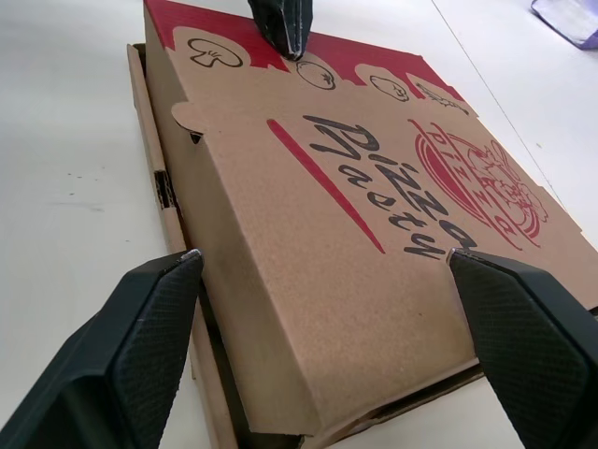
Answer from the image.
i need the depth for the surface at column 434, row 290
About 4.0 inches.
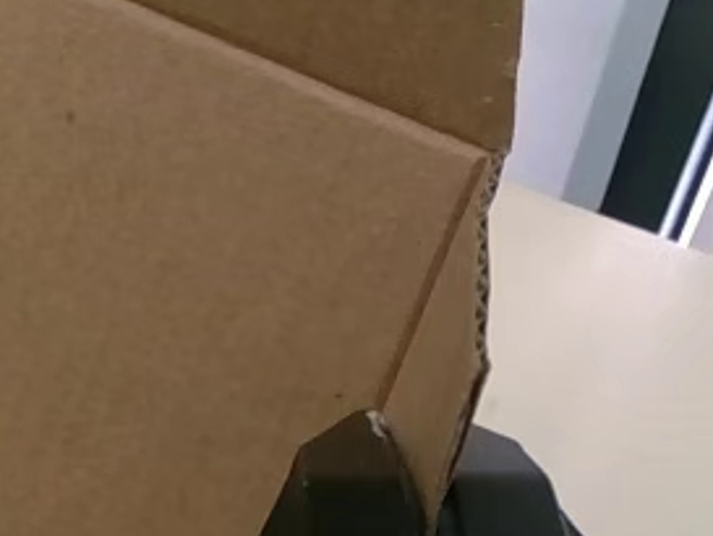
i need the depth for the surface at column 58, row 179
About 4.5 inches.
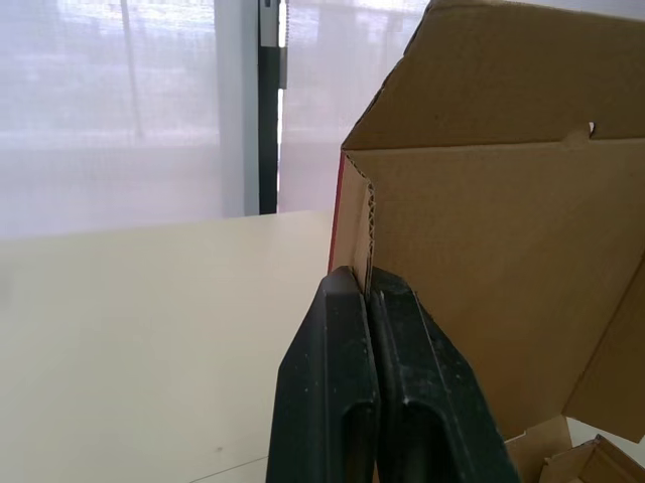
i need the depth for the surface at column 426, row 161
About 4.5 inches.
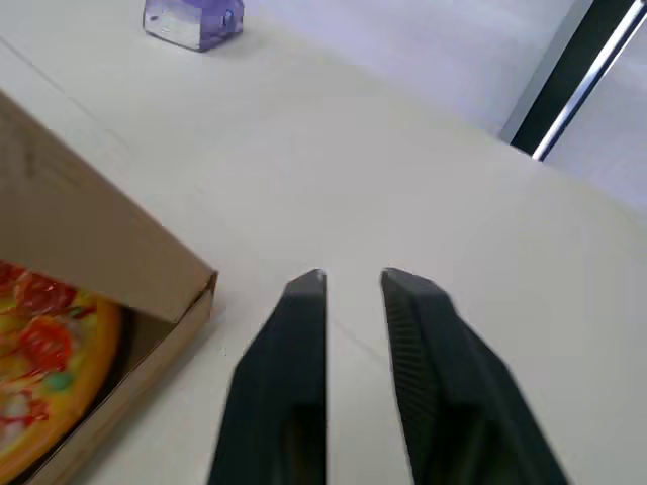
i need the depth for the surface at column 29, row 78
About 18.0 inches.
